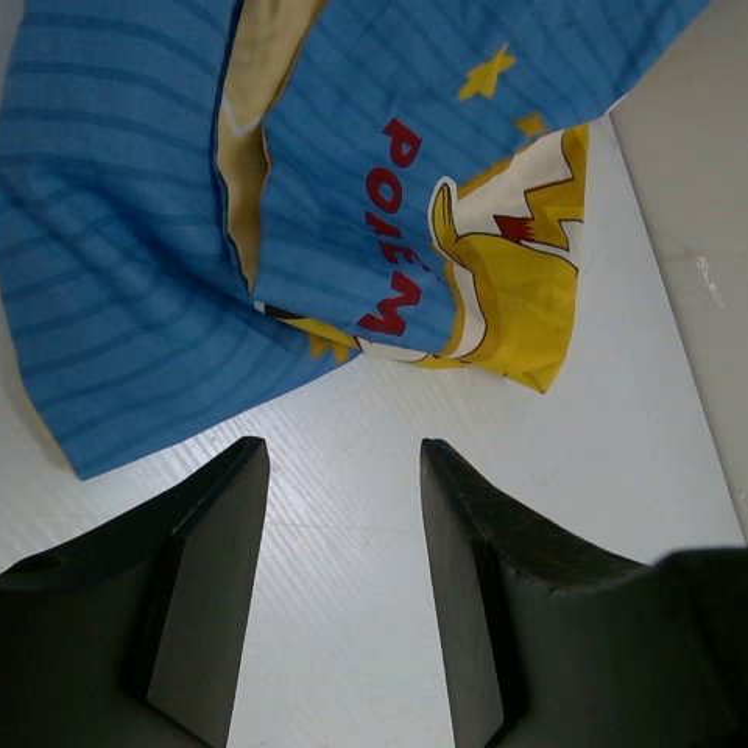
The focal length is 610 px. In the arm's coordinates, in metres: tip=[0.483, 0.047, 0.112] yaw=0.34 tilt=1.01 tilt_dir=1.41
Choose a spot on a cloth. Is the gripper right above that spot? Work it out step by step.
Cloth: pixel (158, 232)
Where the gripper would land: (210, 421)
Gap right in the picture ≈ -0.026 m
Gap up in the picture ≈ 0.059 m
Picture right, in the arm's axes = (cos(yaw), sin(yaw)) = (cos(0.34), sin(0.34)) = (0.943, 0.333)
Picture up, in the arm's axes = (-sin(yaw), cos(yaw)) = (-0.333, 0.943)
Move = gap right · picture right + gap up · picture up = -0.026 · (0.943, 0.333) + 0.059 · (-0.333, 0.943) = (-0.044, 0.047) m
Goal = tip + move = (0.483, 0.047) + (-0.044, 0.047) = (0.439, 0.094) m
Length of the move = √((-0.044)² + 0.047²) = 0.064 m
Lined up (within 0.02 m)? 0.064 ≥ 0.02, so no
